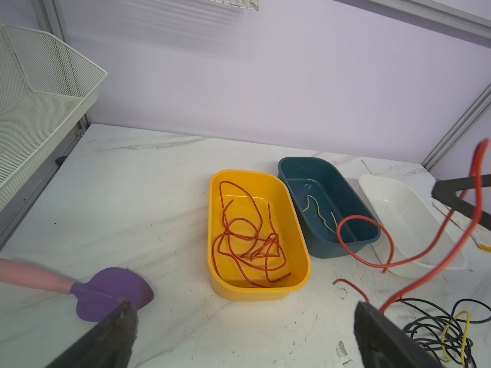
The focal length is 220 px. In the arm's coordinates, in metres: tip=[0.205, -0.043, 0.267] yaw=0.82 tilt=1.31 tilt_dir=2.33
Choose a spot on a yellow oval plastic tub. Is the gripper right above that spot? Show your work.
Yellow oval plastic tub: pixel (267, 189)
Spot straight below the gripper: below the image
Offset right in the image ~ 0.095 m
Offset up in the image ~ 0.333 m
Image right, in the arm's axes = (cos(yaw), sin(yaw)) = (cos(0.82), sin(0.82)) = (0.682, 0.731)
Image up, in the arm's axes = (-sin(yaw), cos(yaw)) = (-0.731, 0.682)
Move = offset right * image right + offset up * image up = 0.095 * (0.682, 0.731) + 0.333 * (-0.731, 0.682) = (-0.179, 0.297) m
Goal = tip + move = (0.205, -0.043) + (-0.179, 0.297) = (0.026, 0.254) m
Length of the move = sqrt((-0.179)**2 + 0.297**2) = 0.347 m
Lined up (within 0.02 m)? 0.347 >= 0.02, so no
